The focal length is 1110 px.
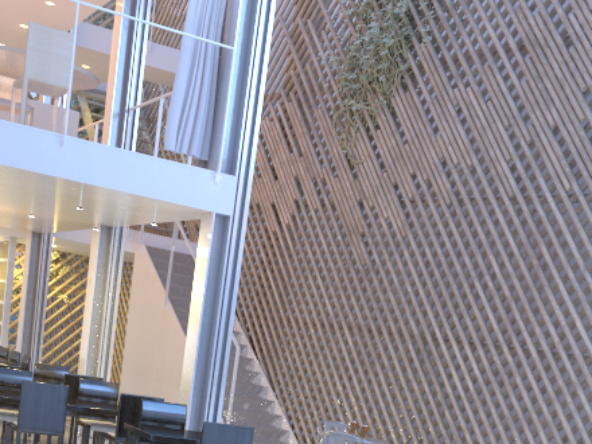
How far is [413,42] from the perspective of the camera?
7253 millimetres

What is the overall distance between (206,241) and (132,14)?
2.28 meters

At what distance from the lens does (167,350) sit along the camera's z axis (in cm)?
821

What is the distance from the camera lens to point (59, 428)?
4.66 metres

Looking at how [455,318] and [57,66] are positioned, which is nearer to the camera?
[57,66]

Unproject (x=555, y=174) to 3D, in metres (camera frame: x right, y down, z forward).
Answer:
(1.32, -0.22, 5.95)

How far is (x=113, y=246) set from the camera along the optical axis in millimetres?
6831

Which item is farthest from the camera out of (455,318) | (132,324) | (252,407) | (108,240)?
(132,324)

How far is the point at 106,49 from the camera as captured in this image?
353 inches

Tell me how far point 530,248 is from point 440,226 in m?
0.79

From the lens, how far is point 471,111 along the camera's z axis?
663 centimetres

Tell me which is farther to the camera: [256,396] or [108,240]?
[256,396]

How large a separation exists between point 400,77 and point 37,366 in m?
2.86

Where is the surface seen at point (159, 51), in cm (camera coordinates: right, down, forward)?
(-99, -115, 912)

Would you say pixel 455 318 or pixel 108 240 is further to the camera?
pixel 108 240

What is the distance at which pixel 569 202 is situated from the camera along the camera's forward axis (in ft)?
19.1

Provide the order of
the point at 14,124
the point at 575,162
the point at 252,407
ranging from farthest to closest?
the point at 252,407
the point at 575,162
the point at 14,124

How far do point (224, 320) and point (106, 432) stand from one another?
0.72 metres

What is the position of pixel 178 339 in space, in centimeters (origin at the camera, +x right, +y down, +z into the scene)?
(-84, 82, 809)

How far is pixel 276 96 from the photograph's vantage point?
8.74 meters

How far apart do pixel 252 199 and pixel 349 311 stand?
1.66 m

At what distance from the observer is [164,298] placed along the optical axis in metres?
8.38

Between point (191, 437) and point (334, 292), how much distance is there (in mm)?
3348
